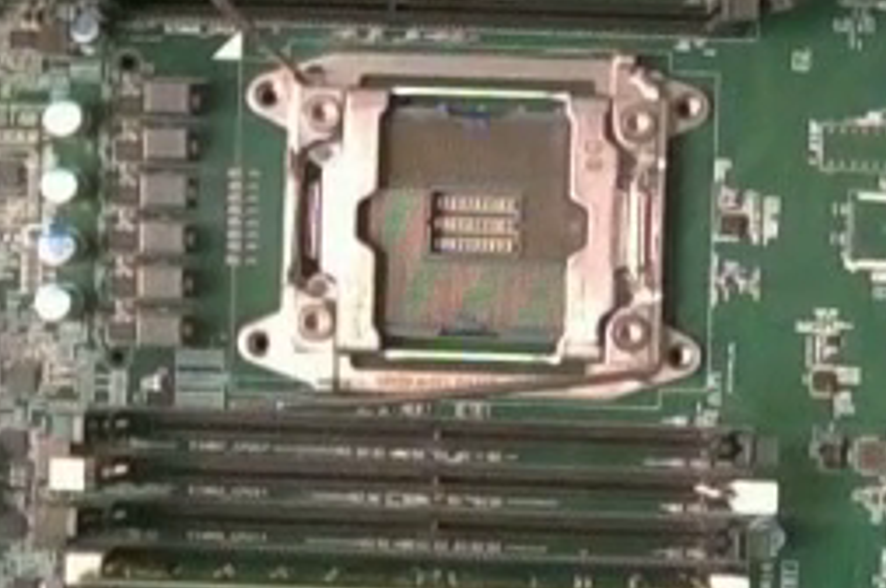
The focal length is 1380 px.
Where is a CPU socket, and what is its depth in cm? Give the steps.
Location: (478, 201)
Endpoints: (286, 219), (664, 233)
Apparent size = sqrt((664 - 286)^2 + (233 - 219)^2) = 378 px
True size: about 8.5 cm
Depth = focal length * true size / apparent size = 1380 * 8.5 / 378 = 31.0 cm
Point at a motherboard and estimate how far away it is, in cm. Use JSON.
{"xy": [400, 309], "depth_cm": 31.3}
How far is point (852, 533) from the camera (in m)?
0.315
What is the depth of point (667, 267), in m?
0.316
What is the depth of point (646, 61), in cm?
31.5
